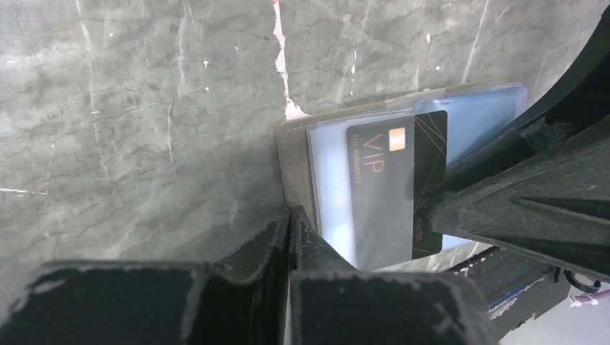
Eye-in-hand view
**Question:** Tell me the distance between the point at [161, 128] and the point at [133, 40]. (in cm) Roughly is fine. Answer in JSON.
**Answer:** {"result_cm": 3}

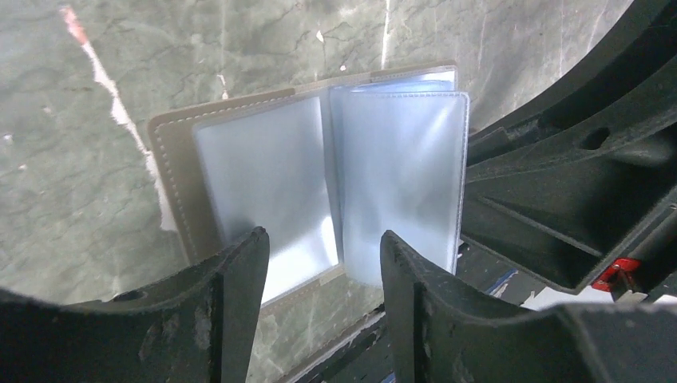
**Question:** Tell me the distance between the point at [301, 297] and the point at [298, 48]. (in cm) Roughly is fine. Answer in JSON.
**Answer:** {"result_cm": 12}

